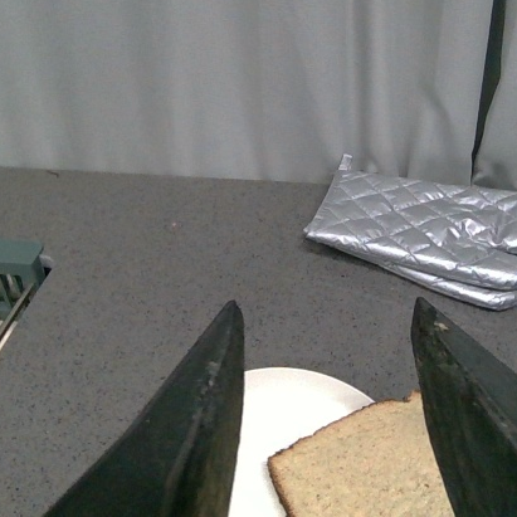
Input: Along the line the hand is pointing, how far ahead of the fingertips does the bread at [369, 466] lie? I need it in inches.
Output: 4.7
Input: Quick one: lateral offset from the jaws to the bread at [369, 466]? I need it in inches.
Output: 2.0 right
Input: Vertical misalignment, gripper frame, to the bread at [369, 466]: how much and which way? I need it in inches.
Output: 8.9 down
